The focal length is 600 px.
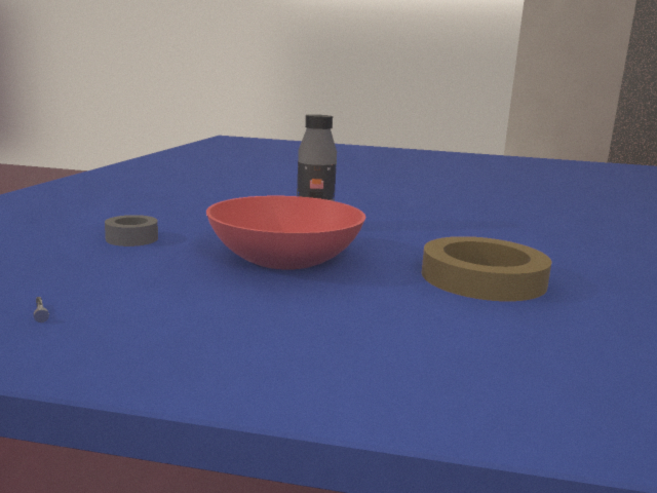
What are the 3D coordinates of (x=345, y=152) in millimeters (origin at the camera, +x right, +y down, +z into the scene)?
(37, -207, 1330)

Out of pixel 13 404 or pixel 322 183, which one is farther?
pixel 322 183

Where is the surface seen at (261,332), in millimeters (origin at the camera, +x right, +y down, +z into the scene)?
(-46, 59, 413)

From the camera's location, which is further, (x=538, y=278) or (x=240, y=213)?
(x=240, y=213)

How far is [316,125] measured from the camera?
0.648 m

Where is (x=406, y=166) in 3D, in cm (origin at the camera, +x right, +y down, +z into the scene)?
(15.0, -15.4, 117.1)

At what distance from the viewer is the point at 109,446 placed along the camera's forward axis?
0.321 metres

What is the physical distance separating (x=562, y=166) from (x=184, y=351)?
43.31 inches

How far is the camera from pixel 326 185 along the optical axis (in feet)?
2.175

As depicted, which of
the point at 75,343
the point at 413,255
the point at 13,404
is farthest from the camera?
the point at 413,255

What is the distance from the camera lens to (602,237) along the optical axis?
0.712m

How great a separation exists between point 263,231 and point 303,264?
2.15 inches

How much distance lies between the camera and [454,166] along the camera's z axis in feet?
3.947

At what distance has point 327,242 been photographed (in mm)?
510

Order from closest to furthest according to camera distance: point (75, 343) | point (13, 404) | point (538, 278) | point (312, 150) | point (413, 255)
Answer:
point (13, 404), point (75, 343), point (538, 278), point (413, 255), point (312, 150)

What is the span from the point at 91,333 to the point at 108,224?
8.42 inches

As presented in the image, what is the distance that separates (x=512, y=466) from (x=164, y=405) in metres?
0.178

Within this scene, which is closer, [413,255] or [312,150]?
[413,255]

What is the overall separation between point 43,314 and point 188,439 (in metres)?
0.165

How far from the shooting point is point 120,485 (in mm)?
1460

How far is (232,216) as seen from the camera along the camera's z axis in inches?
23.49

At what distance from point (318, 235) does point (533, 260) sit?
189 mm

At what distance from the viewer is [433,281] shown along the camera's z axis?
0.521 meters
